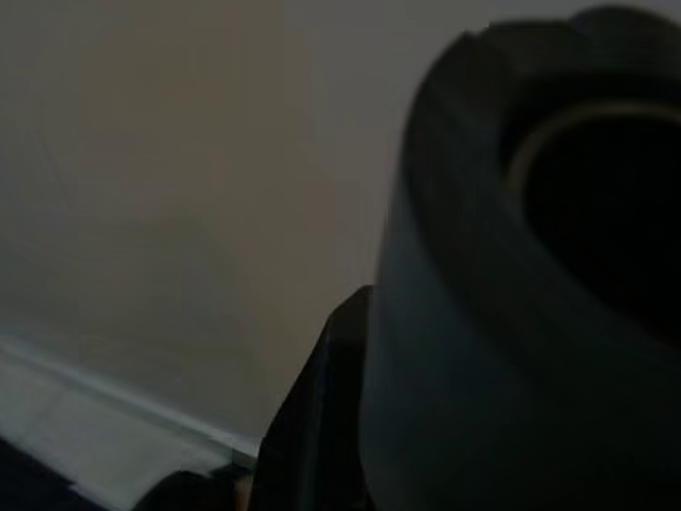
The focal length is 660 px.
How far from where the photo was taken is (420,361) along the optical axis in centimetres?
6.1

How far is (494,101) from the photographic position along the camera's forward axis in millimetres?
62

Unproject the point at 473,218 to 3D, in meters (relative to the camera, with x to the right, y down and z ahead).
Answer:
(0.012, -0.003, 0.058)

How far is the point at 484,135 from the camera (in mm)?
61

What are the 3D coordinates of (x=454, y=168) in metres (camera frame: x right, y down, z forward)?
(0.010, -0.008, 0.059)

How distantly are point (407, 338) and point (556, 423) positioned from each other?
0.015 m

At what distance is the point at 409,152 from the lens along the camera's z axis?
63 millimetres

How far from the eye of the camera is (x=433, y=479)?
0.228 feet

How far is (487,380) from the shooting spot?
2.28 inches

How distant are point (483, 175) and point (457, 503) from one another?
0.035m

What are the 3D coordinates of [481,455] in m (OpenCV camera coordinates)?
(0.014, 0.019, 0.064)

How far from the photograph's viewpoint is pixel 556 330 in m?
0.056

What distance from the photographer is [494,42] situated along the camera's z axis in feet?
0.221

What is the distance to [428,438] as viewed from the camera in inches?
2.60
